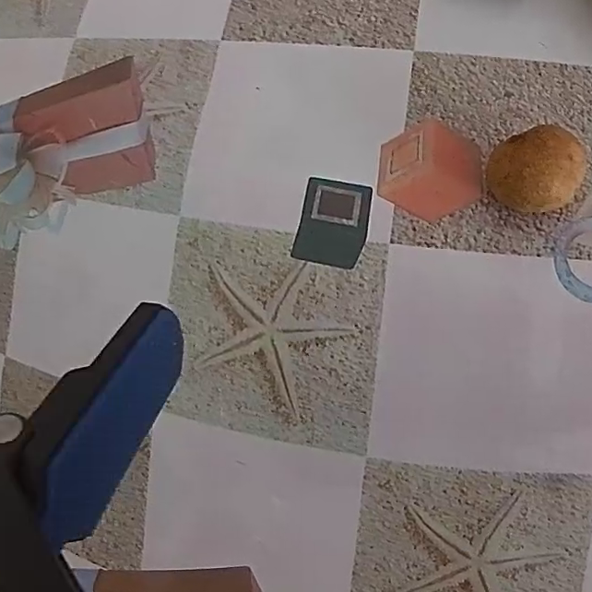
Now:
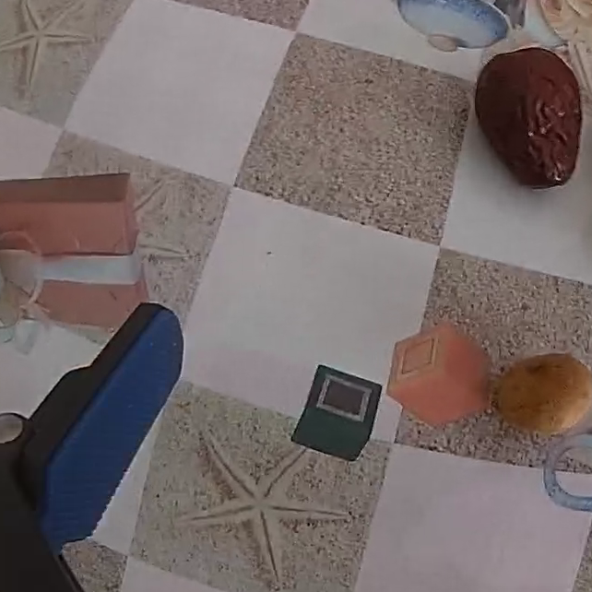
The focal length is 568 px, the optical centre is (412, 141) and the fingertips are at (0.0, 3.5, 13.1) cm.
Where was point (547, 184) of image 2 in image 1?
out of view
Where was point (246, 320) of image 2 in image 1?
[241, 150]
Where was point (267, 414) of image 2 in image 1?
[267, 234]
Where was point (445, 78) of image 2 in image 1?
out of view
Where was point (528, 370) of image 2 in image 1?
[509, 142]
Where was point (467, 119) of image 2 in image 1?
out of view
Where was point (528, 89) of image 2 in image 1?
out of view
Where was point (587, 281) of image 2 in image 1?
[571, 63]
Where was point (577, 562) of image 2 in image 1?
out of view
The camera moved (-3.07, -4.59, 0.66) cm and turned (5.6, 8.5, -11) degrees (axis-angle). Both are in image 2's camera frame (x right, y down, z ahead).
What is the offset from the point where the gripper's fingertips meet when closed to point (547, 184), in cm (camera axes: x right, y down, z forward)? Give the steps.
In image 1: out of view, so can't triangulate
Estimated depth ≈ 17.5 cm
Right of the camera = (x - centre x) · depth / focal length = (547 - 412) · 17.5 / 568 = 4.2 cm
Down from the camera = (y - centre y) · depth / focal length = (184 - 141) · 17.5 / 568 = 1.3 cm
Offset = (right, down, depth) - fingertips = (4.2, 1.3, 17.5) - (0.0, 3.5, 13.1) = (4.2, -2.2, 4.4) cm
Would the fingertips close on that exact spot? no
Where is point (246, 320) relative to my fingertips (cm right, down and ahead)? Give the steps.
In image 1: (241, 150)
Lens distortion: too large to triangulate
Estimated depth ≈ 15.5 cm
Right of the camera ≈ -4.8 cm
Down from the camera ≈ 5.2 cm
Offset = (right, down, depth) - fingertips = (-4.8, 5.2, 15.5) - (0.0, 3.5, 13.1) = (-4.8, 1.7, 2.4) cm
Would the fingertips close on that exact spot? no
